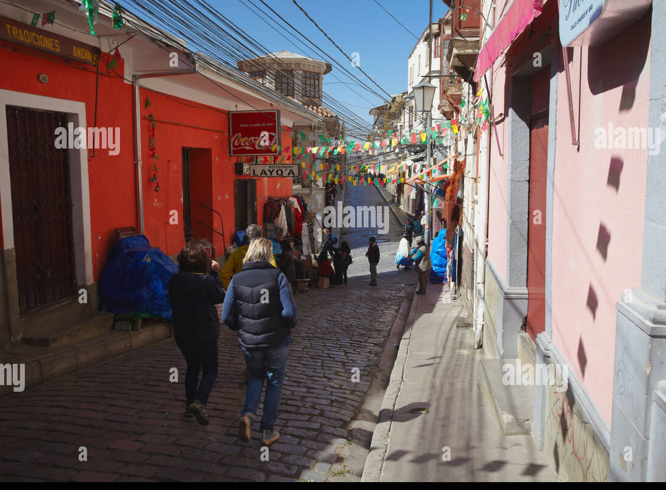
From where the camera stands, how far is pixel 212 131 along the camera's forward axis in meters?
12.1

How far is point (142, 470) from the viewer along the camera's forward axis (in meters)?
4.09

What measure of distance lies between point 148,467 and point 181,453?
0.33 meters

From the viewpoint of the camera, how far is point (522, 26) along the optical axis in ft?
14.3

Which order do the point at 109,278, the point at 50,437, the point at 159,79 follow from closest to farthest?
the point at 50,437 < the point at 109,278 < the point at 159,79

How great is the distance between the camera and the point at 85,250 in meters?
7.75

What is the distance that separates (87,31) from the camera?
7.49 meters

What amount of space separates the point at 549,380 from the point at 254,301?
8.25ft

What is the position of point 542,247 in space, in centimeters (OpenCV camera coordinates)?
(228, 2, 576)

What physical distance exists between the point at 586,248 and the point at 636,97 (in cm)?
115

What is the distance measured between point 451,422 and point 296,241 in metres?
10.7

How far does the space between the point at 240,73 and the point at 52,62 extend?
5084 mm

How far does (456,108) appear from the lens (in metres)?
15.5

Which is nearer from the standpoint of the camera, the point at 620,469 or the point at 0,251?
the point at 620,469

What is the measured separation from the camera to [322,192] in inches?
1103

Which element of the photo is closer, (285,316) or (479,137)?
(285,316)

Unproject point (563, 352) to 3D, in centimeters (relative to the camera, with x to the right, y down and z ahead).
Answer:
(179, 84, 410)

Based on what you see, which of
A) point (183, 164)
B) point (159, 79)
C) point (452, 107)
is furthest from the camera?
point (452, 107)

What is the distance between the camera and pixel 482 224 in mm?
8814

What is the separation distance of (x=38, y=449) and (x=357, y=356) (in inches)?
175

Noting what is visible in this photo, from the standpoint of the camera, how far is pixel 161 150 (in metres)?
9.89

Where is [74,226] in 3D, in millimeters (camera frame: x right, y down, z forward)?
(-3633, -260, 7730)

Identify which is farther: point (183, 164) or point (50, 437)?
point (183, 164)
